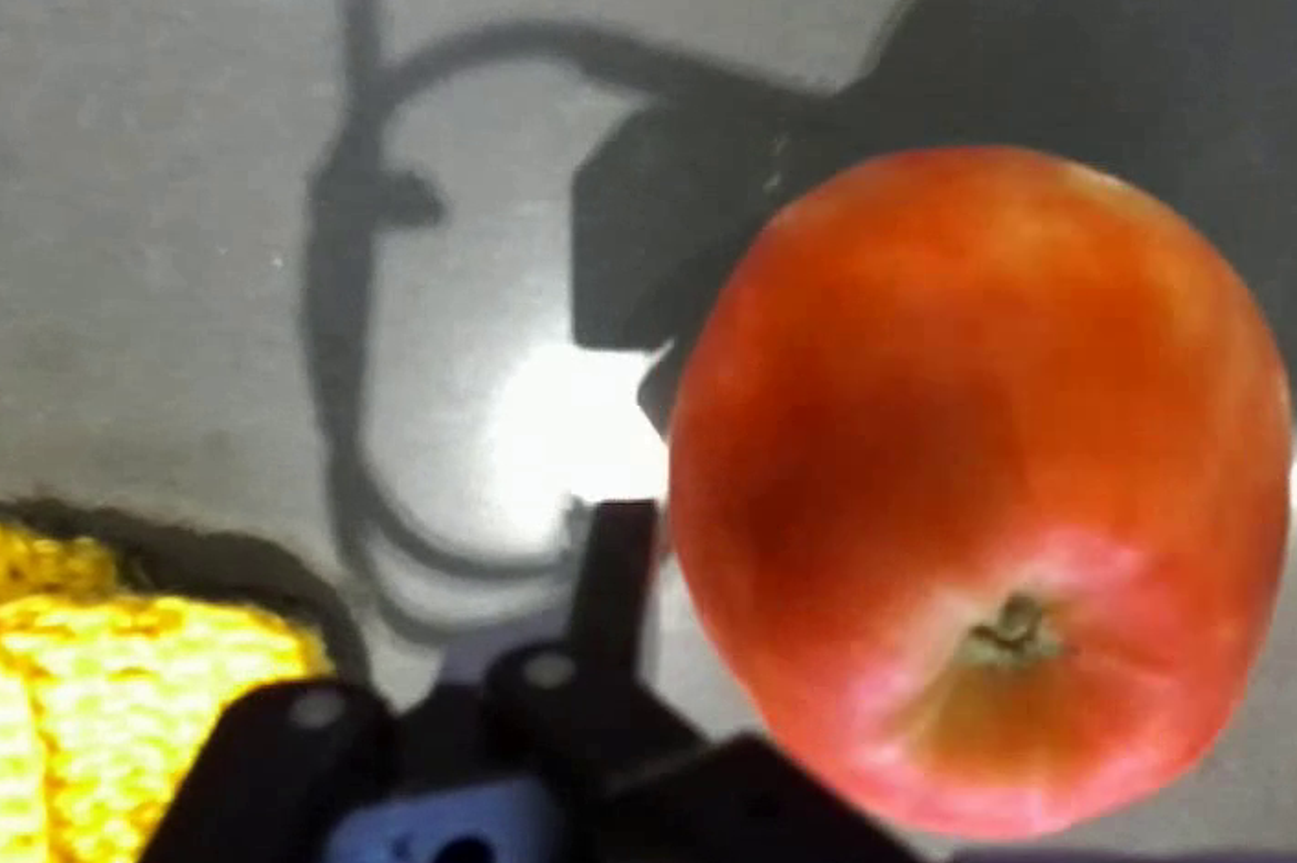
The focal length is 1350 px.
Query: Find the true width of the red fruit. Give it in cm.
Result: 7.2 cm.
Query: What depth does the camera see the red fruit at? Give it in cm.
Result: 14.2 cm.
